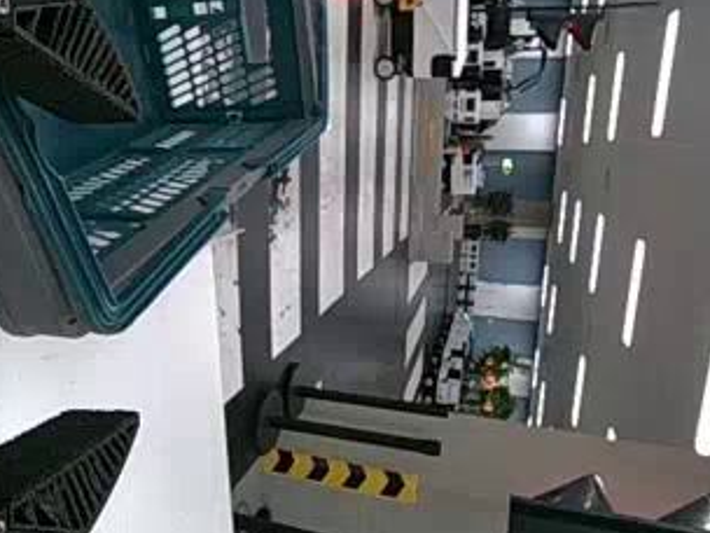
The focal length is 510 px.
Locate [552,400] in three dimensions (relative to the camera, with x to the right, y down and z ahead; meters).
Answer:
(4.044, 2.772, 10.604)

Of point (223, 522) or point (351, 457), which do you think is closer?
point (223, 522)

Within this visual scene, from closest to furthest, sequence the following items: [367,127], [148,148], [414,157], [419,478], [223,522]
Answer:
[148,148], [223,522], [419,478], [367,127], [414,157]

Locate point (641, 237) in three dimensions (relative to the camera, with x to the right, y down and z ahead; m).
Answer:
(3.238, -0.331, 5.889)

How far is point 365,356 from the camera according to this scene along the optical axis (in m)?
4.762

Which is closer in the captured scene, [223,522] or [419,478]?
[223,522]

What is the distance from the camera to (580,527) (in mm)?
1559

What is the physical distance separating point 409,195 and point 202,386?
602.5 cm

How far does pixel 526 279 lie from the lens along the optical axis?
1350.3 centimetres

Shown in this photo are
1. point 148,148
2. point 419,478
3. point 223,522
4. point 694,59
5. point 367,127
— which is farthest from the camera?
point 694,59

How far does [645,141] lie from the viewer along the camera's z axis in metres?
6.010

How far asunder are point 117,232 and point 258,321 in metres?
2.203

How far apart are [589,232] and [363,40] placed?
6.539 meters

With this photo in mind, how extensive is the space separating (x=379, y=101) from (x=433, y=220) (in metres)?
3.285

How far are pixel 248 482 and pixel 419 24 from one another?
347.0 centimetres

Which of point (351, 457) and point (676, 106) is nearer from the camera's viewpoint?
point (351, 457)

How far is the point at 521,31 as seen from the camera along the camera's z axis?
1042.3 centimetres

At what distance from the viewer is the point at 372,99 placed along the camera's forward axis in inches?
166.00

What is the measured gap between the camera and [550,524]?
158.1 centimetres

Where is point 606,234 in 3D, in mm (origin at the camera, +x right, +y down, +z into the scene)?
(3662, -460, 7577)

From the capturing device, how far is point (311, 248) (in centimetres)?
308.7

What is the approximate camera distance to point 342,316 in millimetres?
3883

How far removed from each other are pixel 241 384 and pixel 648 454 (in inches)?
85.36
